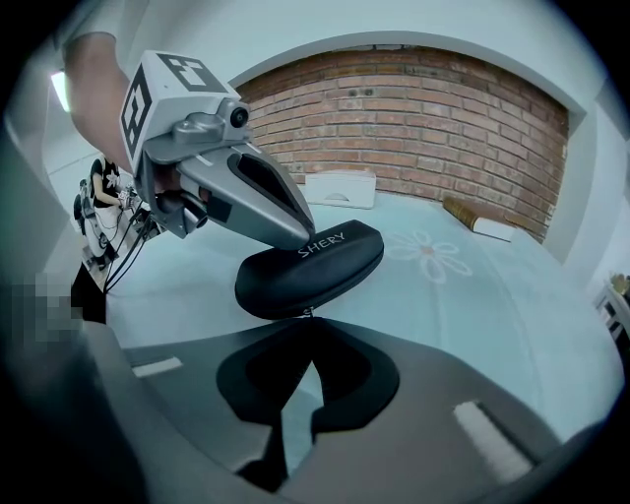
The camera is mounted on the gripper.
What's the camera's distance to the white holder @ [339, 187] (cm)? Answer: 40.3
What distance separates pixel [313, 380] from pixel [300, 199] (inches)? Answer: 5.9
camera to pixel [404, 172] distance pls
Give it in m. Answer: 0.570
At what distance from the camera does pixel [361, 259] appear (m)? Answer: 0.136
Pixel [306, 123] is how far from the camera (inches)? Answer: 24.8
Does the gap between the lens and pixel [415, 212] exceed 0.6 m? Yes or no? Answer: no
